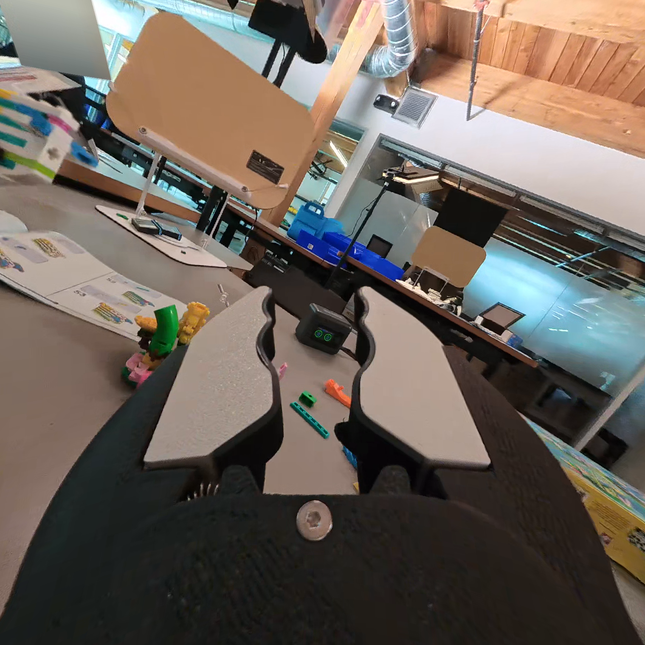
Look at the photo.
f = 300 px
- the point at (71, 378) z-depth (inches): 7.8
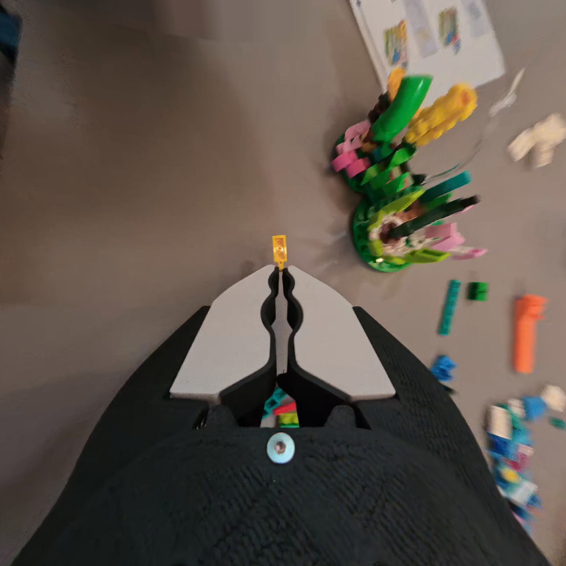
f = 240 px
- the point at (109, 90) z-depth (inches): 5.5
